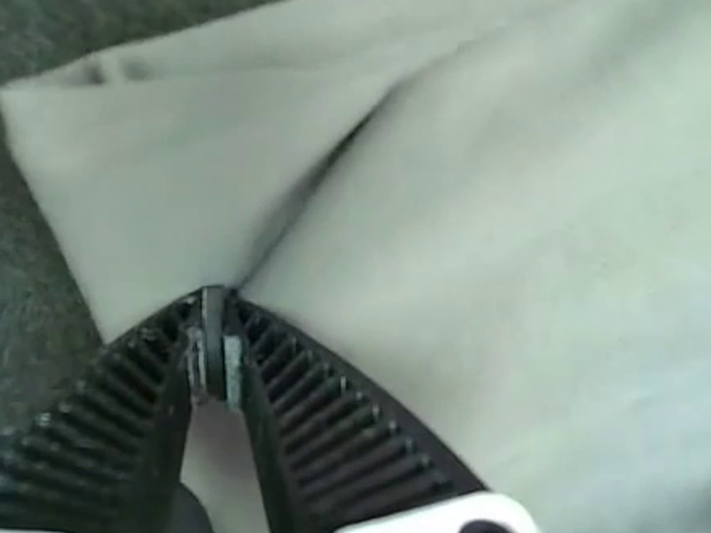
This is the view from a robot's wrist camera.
**Question:** For this photo, is the point at [130, 498] or the point at [614, 194] closer to the camera? Tell me briefly.
**Answer:** The nearer one is the point at [130, 498].

**Question:** how far is the point at [275, 275] from the point at [130, 498] in real life
Tell me briefly.
**Answer:** 6.3 centimeters or so.

**Question:** Depth estimate for the point at [275, 275], please. Tell me briefly.
**Answer:** Around 15.0 centimeters.

